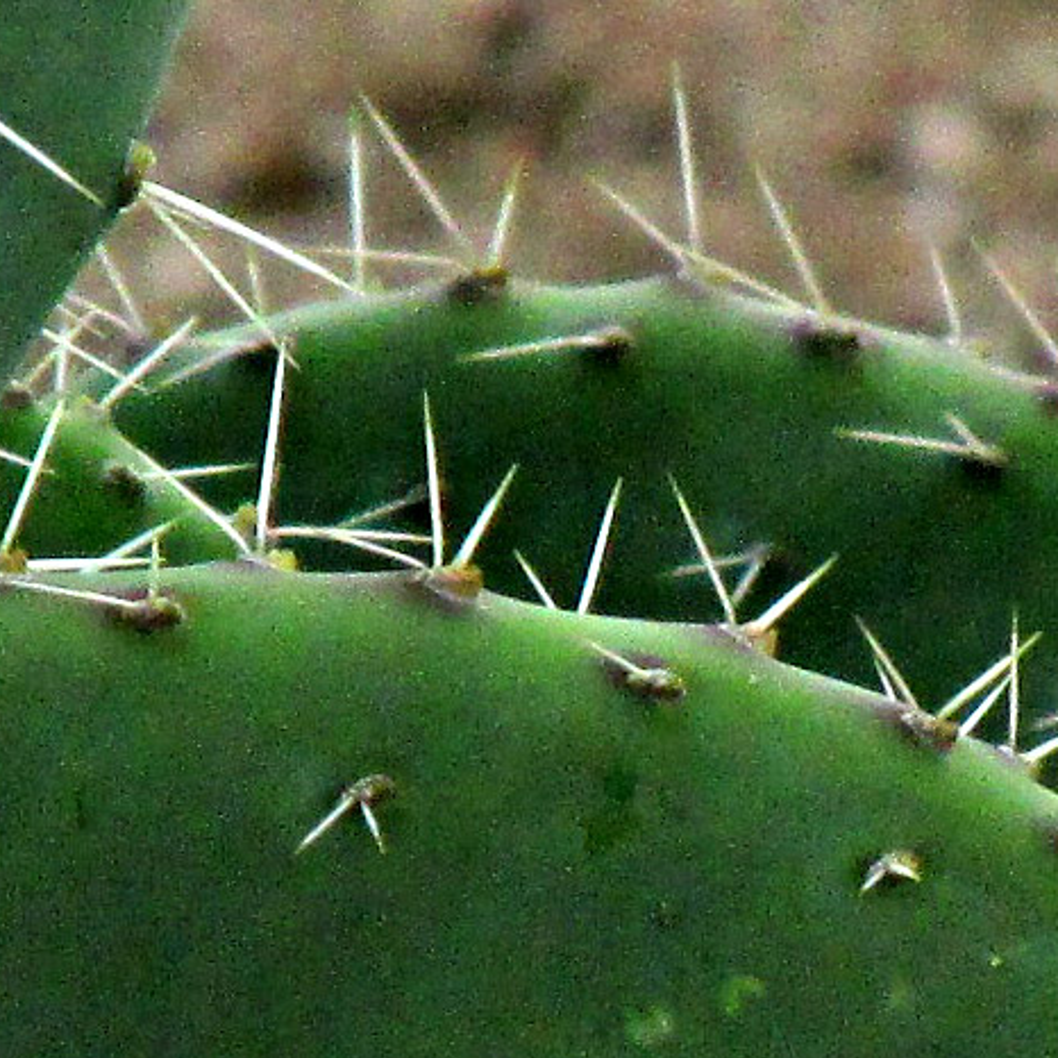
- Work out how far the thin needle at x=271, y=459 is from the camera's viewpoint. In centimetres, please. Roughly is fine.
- Depth: 61 centimetres.
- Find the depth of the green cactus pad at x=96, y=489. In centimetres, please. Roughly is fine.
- Roughly 68 centimetres from the viewpoint.
